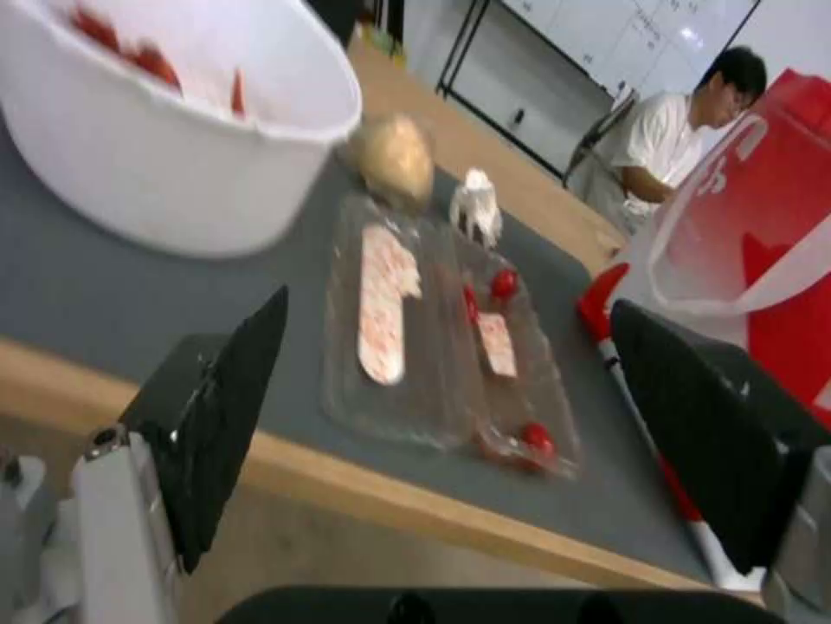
<question>What gripper opening do I need for the tray at (434,406)? Tell me briefly.</question>
<answer>The tray at (434,406) is roughly 112 mm across.</answer>
<question>Distance of the tray at (434,406) from the lens? Tell me briefly.</question>
<answer>Looking through the camera, the tray at (434,406) is about 315 mm away.</answer>
<question>What would a ruler say the tray at (434,406) is, lengthwise? Tell me briefly.</question>
<answer>Measured along its longest side, the tray at (434,406) is about 183 mm.</answer>
